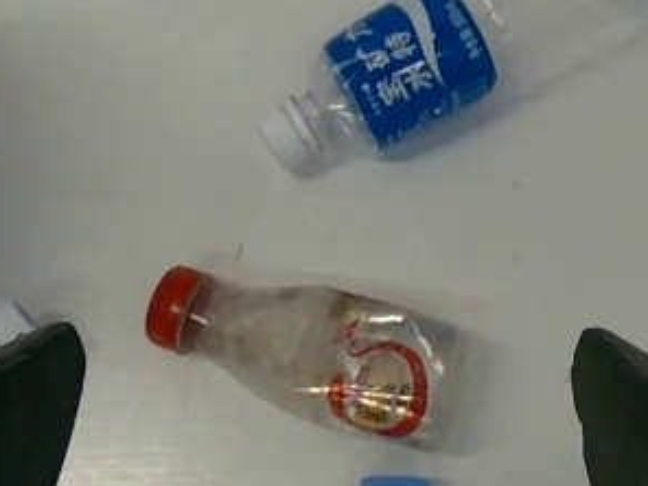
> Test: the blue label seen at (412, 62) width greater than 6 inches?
No
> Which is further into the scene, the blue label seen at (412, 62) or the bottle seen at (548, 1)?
The bottle
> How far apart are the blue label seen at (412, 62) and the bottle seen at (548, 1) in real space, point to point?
12.2 centimeters
